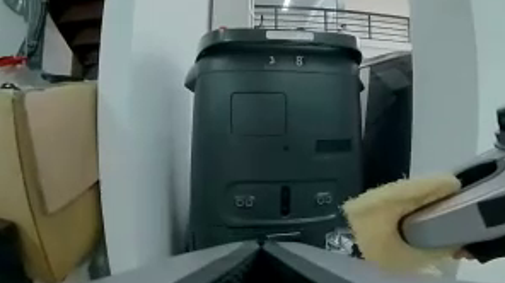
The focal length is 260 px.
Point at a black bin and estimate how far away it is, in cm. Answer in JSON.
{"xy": [275, 138], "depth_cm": 72.6}
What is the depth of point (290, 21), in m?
5.984
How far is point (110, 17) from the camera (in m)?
0.623
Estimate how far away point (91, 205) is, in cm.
60.8
